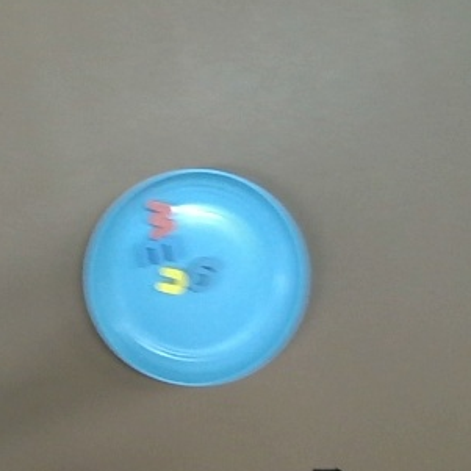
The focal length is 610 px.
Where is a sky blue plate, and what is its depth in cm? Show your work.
Position in the image: (197, 268)
Endpoints: (83, 277), (309, 277)
Apparent size = 309 - 83 = 226 px
Physical size: about 20.2 cm
Distance = focal length * physical size / apparent size = 610 * 20.2 / 226 = 54.5 cm
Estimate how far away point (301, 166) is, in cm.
55.5
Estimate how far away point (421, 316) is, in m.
0.576
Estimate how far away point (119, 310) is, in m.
0.559
